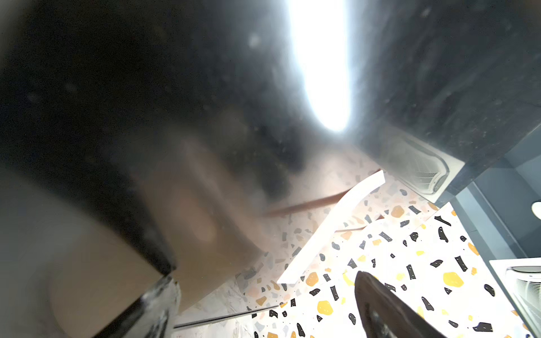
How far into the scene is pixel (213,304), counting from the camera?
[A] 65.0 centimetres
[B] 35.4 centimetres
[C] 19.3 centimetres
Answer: C
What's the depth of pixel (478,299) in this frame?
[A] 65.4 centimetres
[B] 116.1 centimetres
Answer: A
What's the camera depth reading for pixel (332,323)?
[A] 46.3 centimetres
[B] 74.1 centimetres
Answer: B
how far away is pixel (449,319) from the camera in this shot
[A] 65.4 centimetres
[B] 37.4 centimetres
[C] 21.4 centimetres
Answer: A
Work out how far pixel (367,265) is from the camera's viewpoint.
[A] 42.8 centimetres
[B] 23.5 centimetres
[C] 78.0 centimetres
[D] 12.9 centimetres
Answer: C
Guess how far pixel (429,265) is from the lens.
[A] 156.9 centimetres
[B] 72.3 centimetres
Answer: B
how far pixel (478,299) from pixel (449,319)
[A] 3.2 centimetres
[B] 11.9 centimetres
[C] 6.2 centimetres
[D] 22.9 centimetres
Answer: B
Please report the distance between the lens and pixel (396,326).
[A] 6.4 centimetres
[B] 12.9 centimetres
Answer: A
